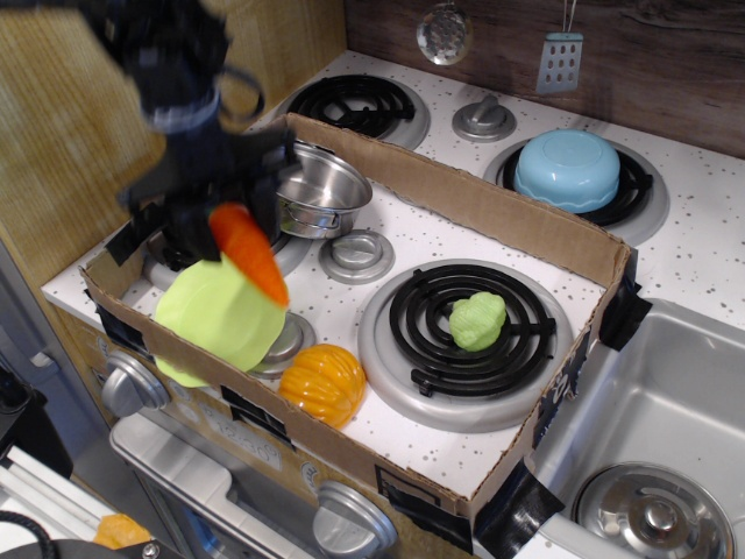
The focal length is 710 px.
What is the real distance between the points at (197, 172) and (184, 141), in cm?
2.2
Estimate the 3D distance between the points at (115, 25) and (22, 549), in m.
0.228
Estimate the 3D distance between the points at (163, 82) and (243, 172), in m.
0.086
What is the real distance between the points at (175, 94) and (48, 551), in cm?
20.3
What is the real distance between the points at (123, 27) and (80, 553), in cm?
23.0
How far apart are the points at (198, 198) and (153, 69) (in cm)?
9.0
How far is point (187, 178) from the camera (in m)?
0.372
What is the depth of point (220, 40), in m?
0.341
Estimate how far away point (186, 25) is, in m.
0.301
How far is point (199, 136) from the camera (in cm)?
35.6
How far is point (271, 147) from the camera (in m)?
0.388
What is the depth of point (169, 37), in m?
0.322
